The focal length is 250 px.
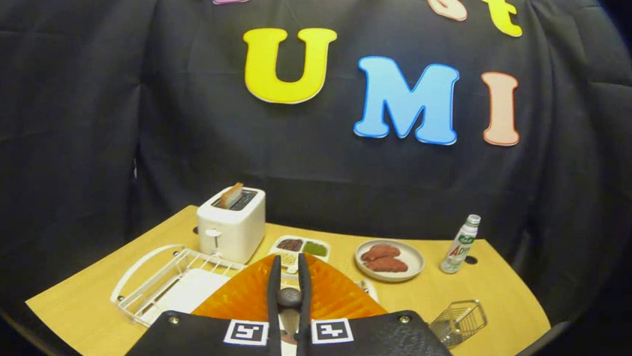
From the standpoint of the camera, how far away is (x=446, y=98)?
0.703 m

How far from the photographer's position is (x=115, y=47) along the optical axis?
0.530m

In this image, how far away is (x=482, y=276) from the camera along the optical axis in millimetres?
551

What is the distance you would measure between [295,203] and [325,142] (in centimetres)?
25.9

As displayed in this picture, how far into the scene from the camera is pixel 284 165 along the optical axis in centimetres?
81.5

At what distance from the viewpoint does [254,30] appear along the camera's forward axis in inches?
27.58

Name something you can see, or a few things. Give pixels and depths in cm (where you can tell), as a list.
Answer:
- light wooden table (504, 303)
- black cloth wall (53, 126)
- pale dish (389, 258): 63.9 cm

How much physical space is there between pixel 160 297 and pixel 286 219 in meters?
0.545

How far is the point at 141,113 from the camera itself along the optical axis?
0.802 metres

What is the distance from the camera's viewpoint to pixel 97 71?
507 mm

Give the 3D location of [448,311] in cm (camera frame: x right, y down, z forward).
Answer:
(30.9, 35.5, 42.0)

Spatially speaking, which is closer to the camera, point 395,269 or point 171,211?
point 395,269

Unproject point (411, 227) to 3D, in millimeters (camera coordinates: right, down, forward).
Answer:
(345, 209, 823)

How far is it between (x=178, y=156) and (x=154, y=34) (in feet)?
2.040

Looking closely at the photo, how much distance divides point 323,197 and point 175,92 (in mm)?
718

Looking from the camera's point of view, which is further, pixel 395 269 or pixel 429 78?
pixel 429 78

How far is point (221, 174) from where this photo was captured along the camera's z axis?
2.757 feet
